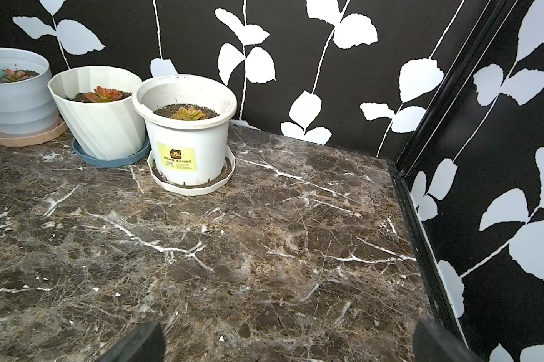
<question>Do I correct left or right to get aligned with the round white pot at (187,143)?
Options: left | right</question>
<answer>left</answer>
<question>What's the z-distance of the round white pot at (187,143) from the camera?
Options: 0.216m | 0.424m</question>
<answer>0.424m</answer>
